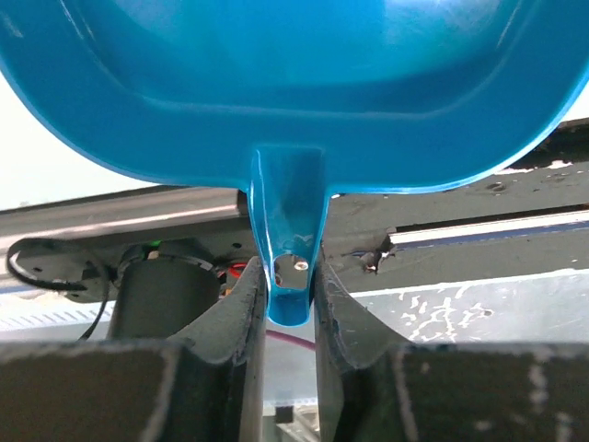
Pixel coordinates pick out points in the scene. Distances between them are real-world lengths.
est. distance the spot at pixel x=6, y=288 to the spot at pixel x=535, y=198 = 0.375 m
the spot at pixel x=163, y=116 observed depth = 0.116 m
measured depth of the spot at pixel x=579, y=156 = 0.204 m
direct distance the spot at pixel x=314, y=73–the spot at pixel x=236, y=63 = 0.024 m
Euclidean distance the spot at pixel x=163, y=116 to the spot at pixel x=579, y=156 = 0.208 m
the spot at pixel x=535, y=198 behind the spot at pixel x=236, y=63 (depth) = 0.109 m
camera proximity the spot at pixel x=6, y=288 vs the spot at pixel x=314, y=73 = The spot at pixel x=314, y=73
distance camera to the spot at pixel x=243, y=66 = 0.119 m
